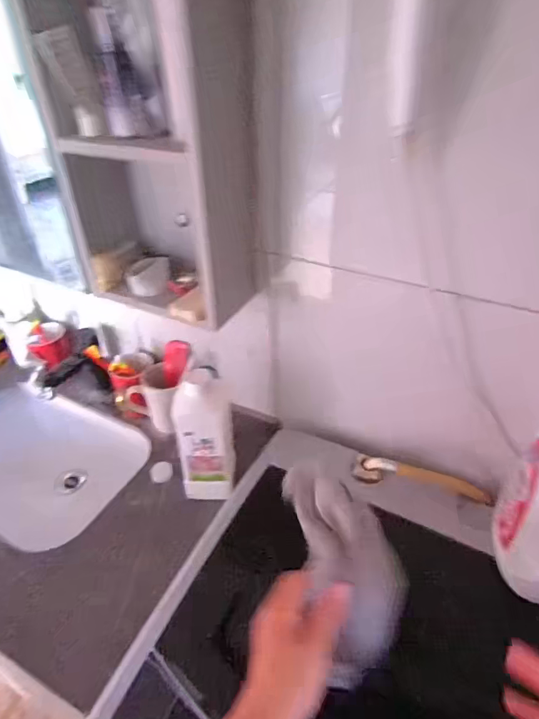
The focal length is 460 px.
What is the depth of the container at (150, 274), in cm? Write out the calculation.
Edges: (125, 277), (170, 277)
True size ≈ 6.8 cm
Size in pixels = 170 - 125 = 45 px
Distance from the camera = focal length · true size / size in pixels = 460 · 6.8 / 45 = 69.5 cm
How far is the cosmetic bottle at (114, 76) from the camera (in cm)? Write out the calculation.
Edges: (97, 0), (123, 137)
True size ≈ 16.3 cm
Size in pixels = √((123 - 97)² + (137 - 0)²) = 139 px
Distance from the camera = focal length · true size / size in pixels = 460 · 16.3 / 139 = 53.9 cm
